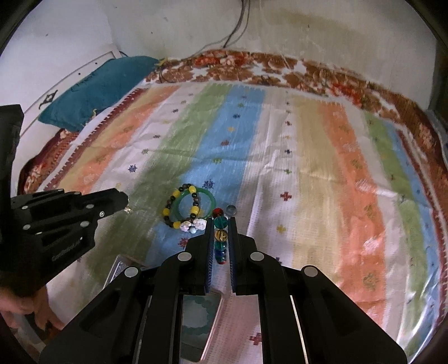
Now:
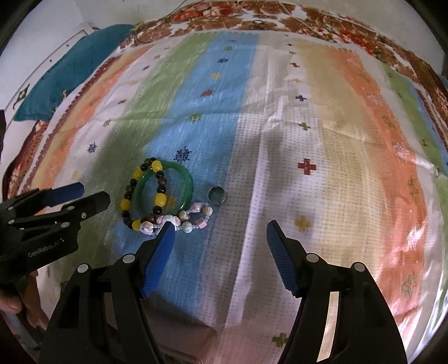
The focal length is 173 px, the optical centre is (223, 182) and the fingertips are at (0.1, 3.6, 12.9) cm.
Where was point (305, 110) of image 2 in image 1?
[289, 160]
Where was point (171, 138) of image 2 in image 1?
[201, 173]
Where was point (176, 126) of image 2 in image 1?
[204, 165]
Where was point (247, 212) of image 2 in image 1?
[248, 220]
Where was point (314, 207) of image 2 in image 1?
[289, 219]
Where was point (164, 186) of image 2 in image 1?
[197, 202]
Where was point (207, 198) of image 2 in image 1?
[225, 211]
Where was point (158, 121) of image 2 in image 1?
[189, 159]
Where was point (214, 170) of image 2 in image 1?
[229, 196]
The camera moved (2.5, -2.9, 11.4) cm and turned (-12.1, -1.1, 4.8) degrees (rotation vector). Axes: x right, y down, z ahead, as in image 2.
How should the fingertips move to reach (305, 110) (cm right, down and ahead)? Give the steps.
Same point in image 1: (289, 160)
Lens distortion: too large to triangulate
Depth by eye ≈ 20.0 cm
Right of the camera ≈ 11.0 cm
Down from the camera ≈ -9.9 cm
Offset = (right, down, depth) - fingertips = (11.0, -9.9, 20.0) - (0.1, 3.6, 12.9) = (10.9, -13.5, 7.1) cm
Would closing now pinch that exact spot? no
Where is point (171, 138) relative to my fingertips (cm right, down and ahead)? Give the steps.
Same point in image 1: (201, 173)
Lens distortion: too large to triangulate
Depth by eye ≈ 21.4 cm
Right of the camera ≈ -6.8 cm
Down from the camera ≈ -5.8 cm
Offset = (right, down, depth) - fingertips = (-6.8, -5.8, 21.4) - (0.1, 3.6, 12.9) = (-6.9, -9.4, 8.5) cm
Would closing now pinch that exact spot? no
